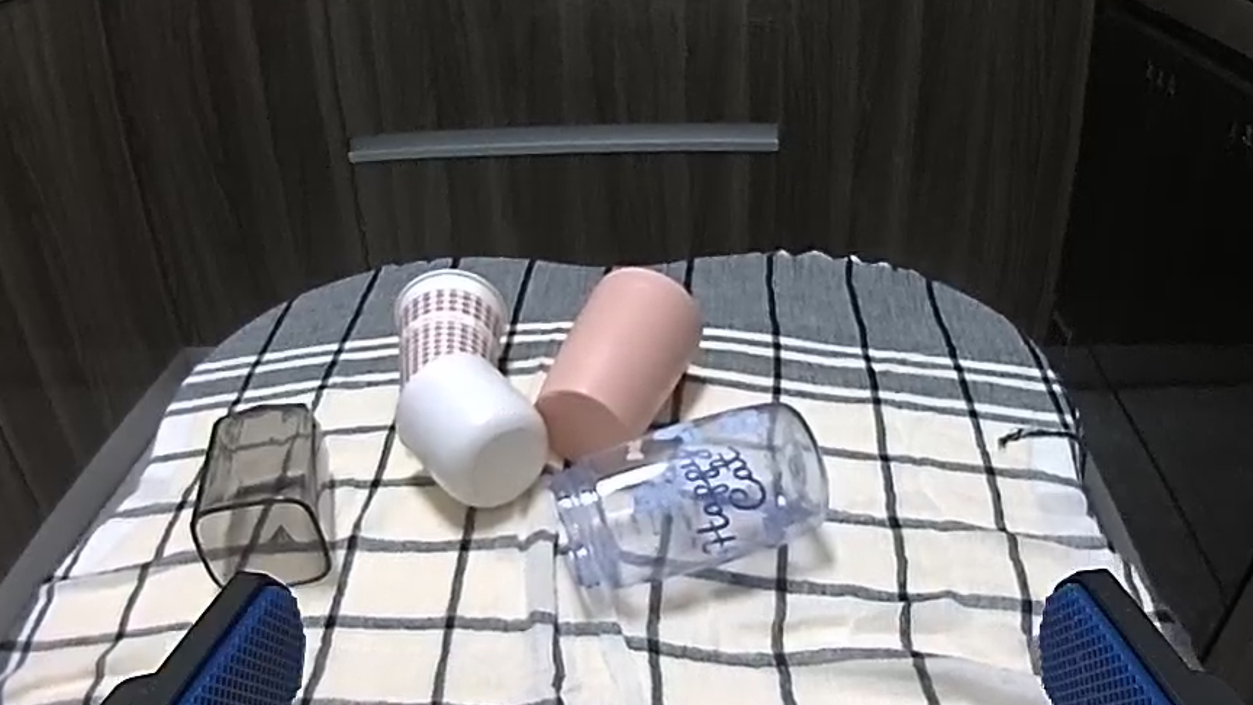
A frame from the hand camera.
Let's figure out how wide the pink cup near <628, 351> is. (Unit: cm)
6.6
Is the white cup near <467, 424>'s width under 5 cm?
No.
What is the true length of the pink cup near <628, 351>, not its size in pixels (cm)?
12.7
